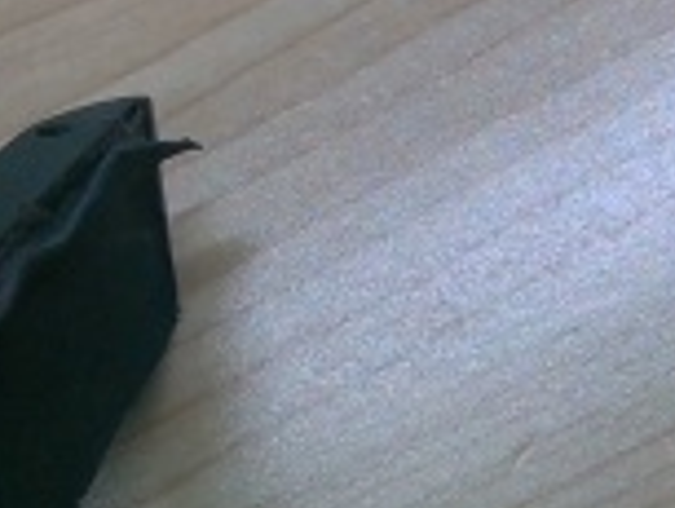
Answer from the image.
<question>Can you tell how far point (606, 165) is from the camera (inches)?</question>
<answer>about 4.2in</answer>
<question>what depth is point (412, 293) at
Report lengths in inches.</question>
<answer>about 4.1in</answer>
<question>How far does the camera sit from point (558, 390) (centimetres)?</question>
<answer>about 9.9cm</answer>
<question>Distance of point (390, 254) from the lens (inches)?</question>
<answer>about 4.2in</answer>
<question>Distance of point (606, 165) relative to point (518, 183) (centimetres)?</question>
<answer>about 1.0cm</answer>
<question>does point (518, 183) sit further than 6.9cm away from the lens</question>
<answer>yes</answer>
